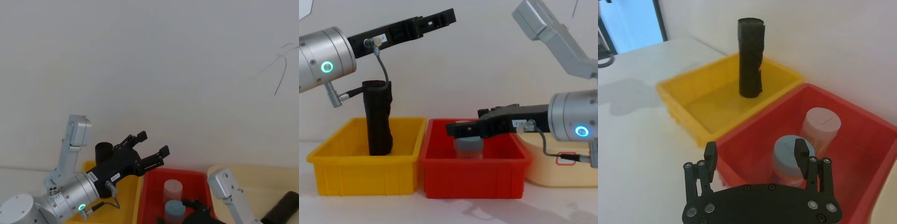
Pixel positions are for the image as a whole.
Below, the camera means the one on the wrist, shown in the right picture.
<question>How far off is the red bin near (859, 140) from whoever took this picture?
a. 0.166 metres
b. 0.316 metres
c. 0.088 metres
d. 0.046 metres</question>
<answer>b. 0.316 metres</answer>
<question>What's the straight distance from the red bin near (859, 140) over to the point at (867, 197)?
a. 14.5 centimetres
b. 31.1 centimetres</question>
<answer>a. 14.5 centimetres</answer>
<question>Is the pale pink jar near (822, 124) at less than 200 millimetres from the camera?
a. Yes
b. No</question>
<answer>b. No</answer>
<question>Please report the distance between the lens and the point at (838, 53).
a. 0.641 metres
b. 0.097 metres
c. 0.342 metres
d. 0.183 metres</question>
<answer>c. 0.342 metres</answer>
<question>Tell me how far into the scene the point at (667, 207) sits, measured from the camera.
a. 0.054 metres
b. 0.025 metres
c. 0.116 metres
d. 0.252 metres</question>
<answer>d. 0.252 metres</answer>
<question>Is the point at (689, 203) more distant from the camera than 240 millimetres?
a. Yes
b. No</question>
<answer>b. No</answer>
